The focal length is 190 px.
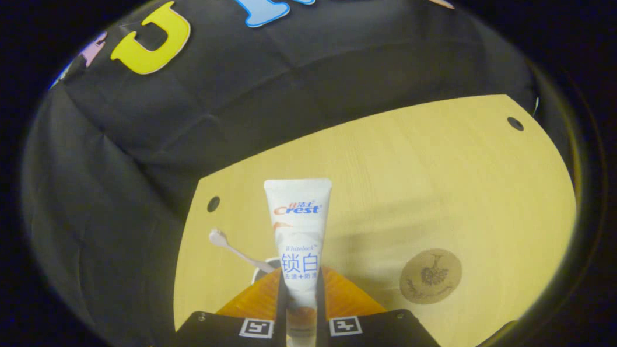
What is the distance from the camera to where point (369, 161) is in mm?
367

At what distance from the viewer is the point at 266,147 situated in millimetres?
608

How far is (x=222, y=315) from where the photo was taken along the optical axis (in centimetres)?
5.8

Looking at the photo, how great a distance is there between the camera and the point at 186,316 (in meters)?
0.258

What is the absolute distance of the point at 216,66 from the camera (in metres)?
0.377

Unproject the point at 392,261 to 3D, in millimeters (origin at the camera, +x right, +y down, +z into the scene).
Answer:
(125, 142, 226)

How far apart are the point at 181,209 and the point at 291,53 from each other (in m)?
0.960

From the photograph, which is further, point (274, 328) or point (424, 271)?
point (424, 271)

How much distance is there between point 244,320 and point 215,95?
0.571 m

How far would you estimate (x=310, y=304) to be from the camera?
0.108 metres

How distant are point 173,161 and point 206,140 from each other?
10.43 inches

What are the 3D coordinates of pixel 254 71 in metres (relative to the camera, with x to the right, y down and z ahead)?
(-0.133, -0.302, 0.401)

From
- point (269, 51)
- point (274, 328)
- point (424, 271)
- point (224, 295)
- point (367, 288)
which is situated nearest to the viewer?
point (274, 328)

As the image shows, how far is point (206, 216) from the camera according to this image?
0.467 m

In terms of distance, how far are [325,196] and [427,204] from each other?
0.777ft

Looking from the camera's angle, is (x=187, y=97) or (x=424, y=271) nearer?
(x=424, y=271)

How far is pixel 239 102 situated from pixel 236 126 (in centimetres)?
9.7

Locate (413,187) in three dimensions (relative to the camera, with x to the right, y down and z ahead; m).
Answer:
(0.183, 0.023, 0.289)

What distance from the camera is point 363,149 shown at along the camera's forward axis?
0.395 metres

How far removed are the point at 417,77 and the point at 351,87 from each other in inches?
7.38

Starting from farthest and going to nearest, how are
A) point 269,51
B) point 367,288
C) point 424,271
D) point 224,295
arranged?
point 269,51, point 224,295, point 367,288, point 424,271

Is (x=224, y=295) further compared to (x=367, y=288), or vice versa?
(x=224, y=295)

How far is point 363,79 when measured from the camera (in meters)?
0.405
